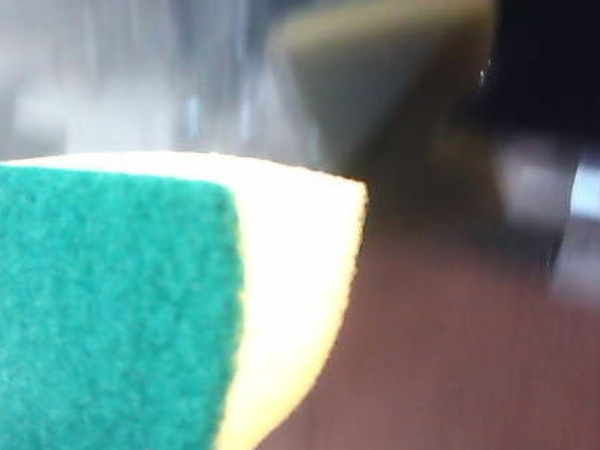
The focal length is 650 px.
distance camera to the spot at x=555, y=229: 79 cm
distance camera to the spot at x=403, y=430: 53 cm
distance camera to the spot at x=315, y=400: 55 cm
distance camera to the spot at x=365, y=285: 69 cm
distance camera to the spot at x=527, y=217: 81 cm
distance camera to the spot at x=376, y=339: 62 cm
